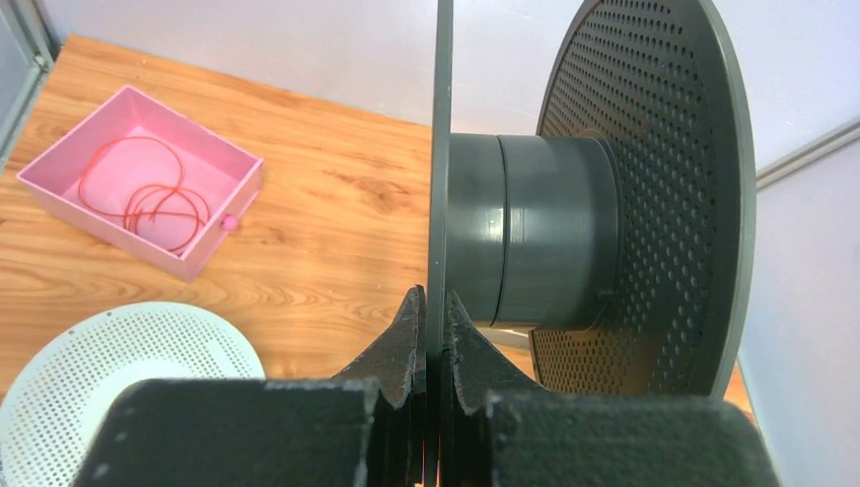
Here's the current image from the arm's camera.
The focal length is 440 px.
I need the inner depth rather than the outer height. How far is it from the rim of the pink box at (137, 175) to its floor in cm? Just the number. 6.8
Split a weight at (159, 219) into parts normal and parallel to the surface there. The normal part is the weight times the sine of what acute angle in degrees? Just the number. 87
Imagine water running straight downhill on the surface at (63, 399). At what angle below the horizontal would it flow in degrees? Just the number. 2
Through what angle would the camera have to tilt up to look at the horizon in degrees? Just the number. 57
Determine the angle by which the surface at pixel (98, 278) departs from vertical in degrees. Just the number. 90
